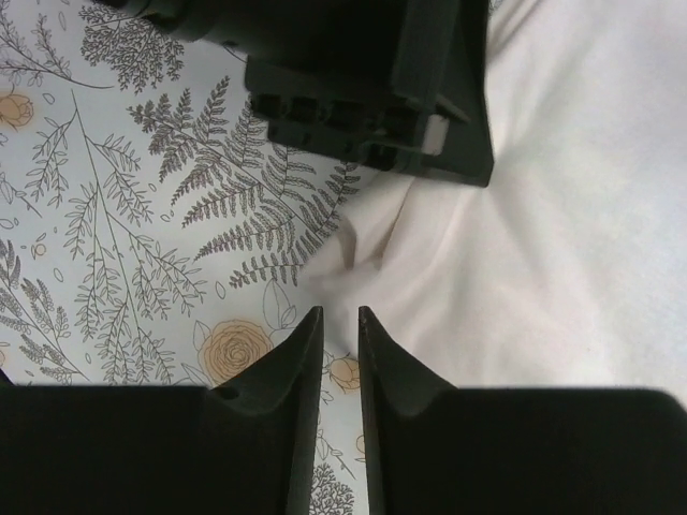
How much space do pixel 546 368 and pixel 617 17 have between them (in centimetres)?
14.5

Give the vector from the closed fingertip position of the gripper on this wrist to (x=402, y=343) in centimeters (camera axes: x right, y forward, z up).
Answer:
(2.8, 4.6, -1.9)

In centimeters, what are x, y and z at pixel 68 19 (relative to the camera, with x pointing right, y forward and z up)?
(-13.9, 21.0, 12.2)

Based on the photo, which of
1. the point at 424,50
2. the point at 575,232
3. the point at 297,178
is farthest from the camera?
the point at 297,178

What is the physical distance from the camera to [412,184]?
183 millimetres

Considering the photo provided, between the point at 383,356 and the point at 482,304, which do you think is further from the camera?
the point at 482,304

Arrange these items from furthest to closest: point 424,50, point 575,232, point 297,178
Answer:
1. point 297,178
2. point 575,232
3. point 424,50

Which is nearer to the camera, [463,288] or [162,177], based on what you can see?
[463,288]

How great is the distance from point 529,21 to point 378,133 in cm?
10.8

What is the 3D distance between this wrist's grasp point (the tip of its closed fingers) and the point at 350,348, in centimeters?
6.6

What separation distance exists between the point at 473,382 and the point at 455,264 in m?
0.055

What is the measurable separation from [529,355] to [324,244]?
0.348 ft

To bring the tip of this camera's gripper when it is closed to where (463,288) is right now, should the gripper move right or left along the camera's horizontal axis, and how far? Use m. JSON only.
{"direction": "right", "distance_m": 0.054}

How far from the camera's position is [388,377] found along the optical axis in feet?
0.280

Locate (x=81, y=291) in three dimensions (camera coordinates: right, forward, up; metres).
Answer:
(-0.140, 0.222, -0.015)

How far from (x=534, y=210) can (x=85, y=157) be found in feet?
0.717

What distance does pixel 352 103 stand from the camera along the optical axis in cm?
10.8

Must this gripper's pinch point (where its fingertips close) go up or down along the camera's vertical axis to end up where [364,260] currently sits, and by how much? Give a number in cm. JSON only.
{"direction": "up", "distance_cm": 2.0}

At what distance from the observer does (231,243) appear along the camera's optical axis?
0.696ft

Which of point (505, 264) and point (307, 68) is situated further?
point (505, 264)

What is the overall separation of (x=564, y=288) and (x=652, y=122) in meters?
0.074

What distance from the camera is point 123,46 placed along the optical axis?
209 millimetres

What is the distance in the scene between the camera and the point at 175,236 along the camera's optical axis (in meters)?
0.215

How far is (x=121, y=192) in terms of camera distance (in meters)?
0.215

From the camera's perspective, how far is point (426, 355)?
19.5cm

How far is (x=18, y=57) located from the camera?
214 mm

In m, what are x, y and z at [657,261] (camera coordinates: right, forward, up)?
(0.127, 0.168, 0.000)
